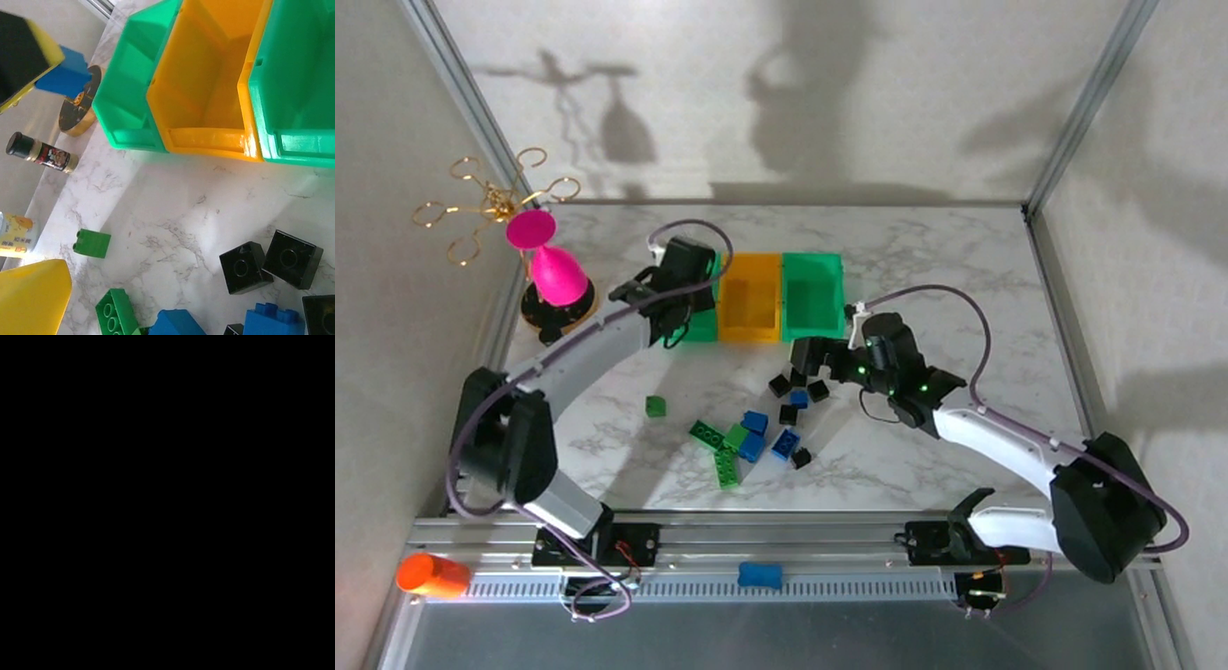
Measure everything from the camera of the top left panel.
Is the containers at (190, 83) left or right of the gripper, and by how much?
left by 1.8 centimetres
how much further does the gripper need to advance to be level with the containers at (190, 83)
24.9 centimetres
